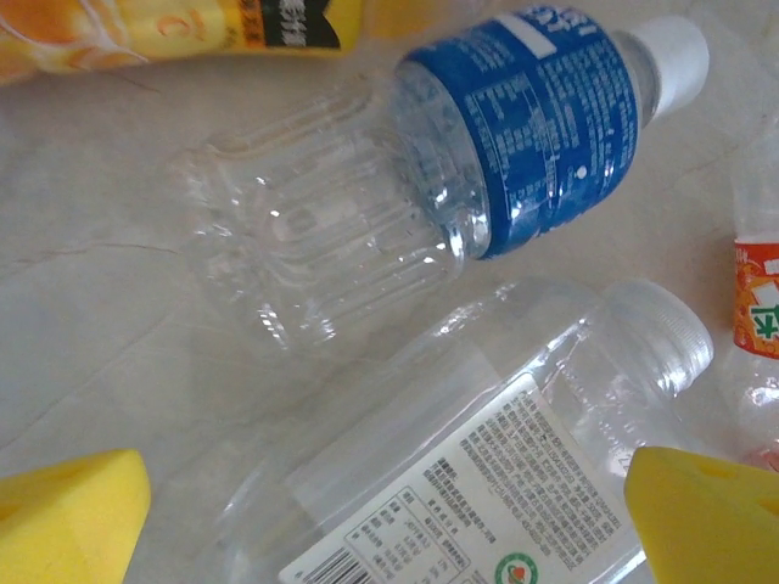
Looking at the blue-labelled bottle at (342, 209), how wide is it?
0.058 meters
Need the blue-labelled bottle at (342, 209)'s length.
0.174 meters
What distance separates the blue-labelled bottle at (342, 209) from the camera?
0.114 meters
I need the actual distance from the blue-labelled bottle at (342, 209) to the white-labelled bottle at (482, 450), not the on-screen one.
0.075 meters
